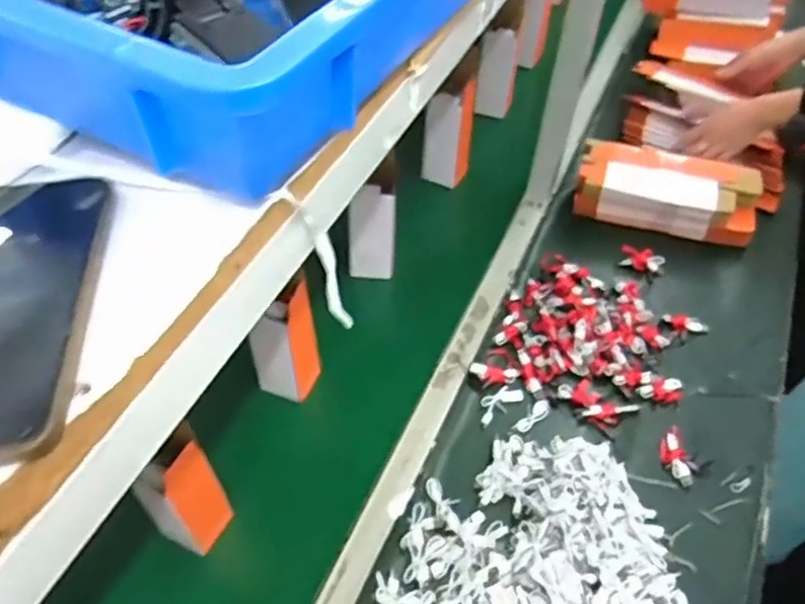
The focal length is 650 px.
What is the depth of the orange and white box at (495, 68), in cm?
124.2
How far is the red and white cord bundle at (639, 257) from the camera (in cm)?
104.7
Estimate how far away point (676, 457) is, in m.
0.82
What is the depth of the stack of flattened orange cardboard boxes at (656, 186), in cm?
109.4
